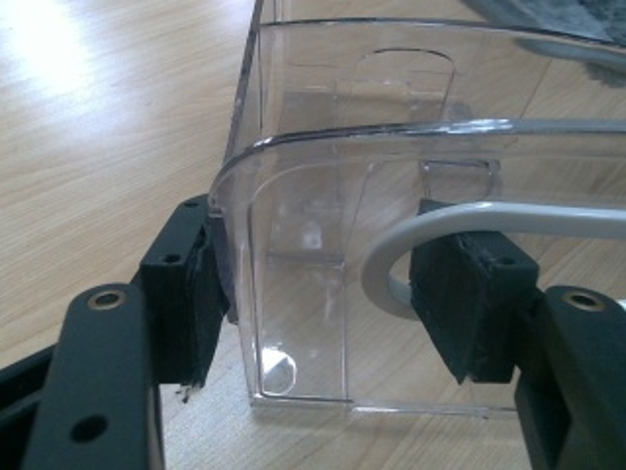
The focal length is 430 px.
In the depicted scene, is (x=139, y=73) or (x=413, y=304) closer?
(x=413, y=304)

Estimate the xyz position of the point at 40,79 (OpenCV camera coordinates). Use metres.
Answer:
(-0.206, -0.117, 0.308)

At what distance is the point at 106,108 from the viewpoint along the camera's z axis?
29.3 centimetres

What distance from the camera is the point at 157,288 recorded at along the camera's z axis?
0.250 feet

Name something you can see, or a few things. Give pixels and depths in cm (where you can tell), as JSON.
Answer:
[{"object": "clear wall", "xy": [288, 294]}, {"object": "pale grey metal loop handle", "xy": [505, 220], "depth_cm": 8.8}]

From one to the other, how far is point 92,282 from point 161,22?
27.2 cm

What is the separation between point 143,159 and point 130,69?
0.11 meters

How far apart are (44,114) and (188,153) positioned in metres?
0.11

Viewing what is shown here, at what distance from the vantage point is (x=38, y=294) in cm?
20.1

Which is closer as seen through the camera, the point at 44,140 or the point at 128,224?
the point at 128,224

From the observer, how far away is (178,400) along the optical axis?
0.18 meters

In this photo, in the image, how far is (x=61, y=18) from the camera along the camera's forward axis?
0.36 m

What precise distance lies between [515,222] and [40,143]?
28.7 centimetres

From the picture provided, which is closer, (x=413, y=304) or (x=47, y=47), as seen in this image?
(x=413, y=304)

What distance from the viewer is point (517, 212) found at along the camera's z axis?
0.284 ft

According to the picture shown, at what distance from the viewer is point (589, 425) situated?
56mm

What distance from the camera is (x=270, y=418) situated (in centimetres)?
17.6

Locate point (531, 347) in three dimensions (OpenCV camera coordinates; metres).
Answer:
(0.039, 0.020, 0.077)
